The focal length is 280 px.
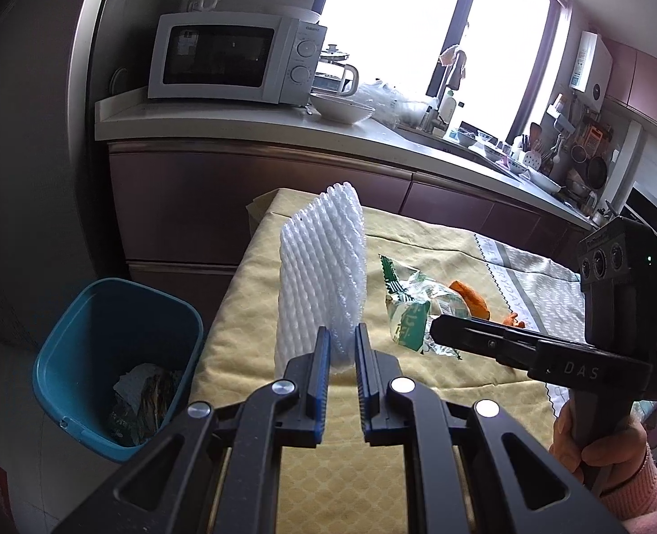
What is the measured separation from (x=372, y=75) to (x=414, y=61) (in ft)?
0.780

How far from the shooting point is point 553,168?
4.244ft

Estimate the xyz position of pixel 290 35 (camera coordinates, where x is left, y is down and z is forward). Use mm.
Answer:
(101, -564, 494)

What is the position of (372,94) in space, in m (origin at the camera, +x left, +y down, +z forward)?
(-0.168, -0.678, 0.922)

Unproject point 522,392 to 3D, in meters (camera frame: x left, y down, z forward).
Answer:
(-0.215, 0.142, 0.228)

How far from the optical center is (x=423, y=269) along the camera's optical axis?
0.357 metres

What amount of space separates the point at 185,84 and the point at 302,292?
712 millimetres

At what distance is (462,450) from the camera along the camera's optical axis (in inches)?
2.41

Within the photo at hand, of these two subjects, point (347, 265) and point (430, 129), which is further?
point (430, 129)

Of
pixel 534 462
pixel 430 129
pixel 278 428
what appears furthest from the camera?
pixel 430 129

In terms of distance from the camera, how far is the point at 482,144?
3.707 feet

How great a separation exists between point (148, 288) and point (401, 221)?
400 millimetres

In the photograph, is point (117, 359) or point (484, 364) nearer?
point (484, 364)

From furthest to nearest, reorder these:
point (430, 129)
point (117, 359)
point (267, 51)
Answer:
point (430, 129)
point (267, 51)
point (117, 359)

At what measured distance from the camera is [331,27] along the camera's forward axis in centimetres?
84.4

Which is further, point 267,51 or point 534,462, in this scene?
point 267,51

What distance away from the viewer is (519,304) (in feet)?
1.181

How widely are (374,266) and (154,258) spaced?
590mm

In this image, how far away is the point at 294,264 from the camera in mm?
154

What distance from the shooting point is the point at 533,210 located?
2.727ft

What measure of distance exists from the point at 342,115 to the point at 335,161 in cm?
18.2

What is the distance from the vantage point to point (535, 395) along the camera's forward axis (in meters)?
0.226

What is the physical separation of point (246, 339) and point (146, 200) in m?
0.503
